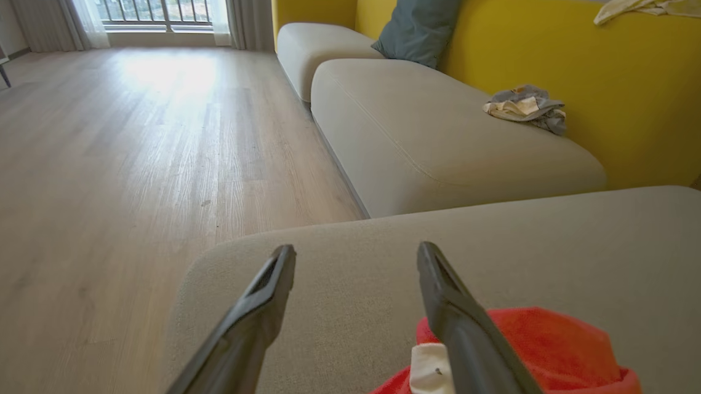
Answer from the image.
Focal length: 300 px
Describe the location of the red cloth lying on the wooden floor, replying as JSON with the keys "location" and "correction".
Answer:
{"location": "on the near seat cushion, by the right gripper finger", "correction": "The red cloth is on the sofa, not on the wooden floor."}
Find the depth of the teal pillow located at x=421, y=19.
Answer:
128.1 cm
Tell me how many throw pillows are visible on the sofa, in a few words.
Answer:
One pillow
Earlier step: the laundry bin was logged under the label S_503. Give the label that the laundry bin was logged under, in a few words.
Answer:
S_503
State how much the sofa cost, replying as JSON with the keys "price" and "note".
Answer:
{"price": null, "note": "The sofa's cost can't be told from the photo."}
